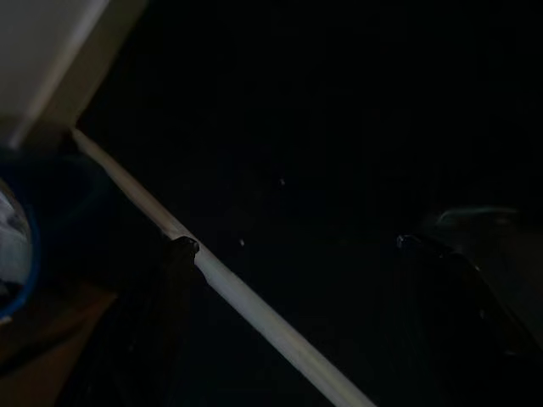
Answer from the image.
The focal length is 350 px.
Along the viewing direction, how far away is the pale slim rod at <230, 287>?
~67.0 centimeters
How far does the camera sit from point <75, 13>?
~60.3 centimeters
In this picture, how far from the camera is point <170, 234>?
~69.9 centimeters
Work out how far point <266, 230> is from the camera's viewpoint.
~65.2 centimeters
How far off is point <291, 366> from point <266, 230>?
~26.9 centimeters
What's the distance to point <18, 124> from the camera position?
~64.4 centimeters
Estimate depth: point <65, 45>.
~62.5 centimeters
